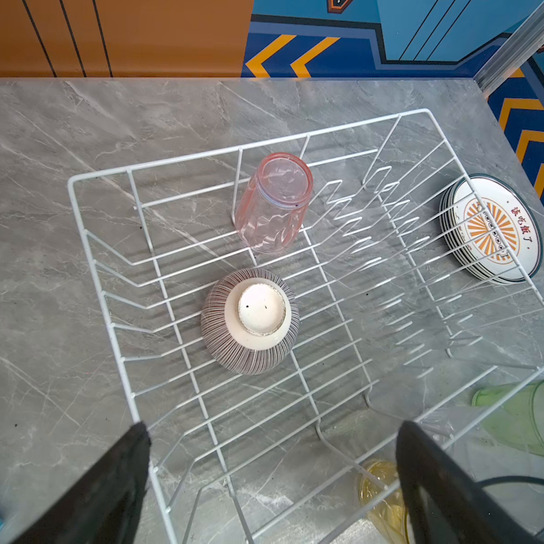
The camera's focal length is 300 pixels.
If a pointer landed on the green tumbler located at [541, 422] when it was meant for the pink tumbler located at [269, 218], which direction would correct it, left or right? left
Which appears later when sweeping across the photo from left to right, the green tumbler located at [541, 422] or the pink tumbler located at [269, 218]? the green tumbler
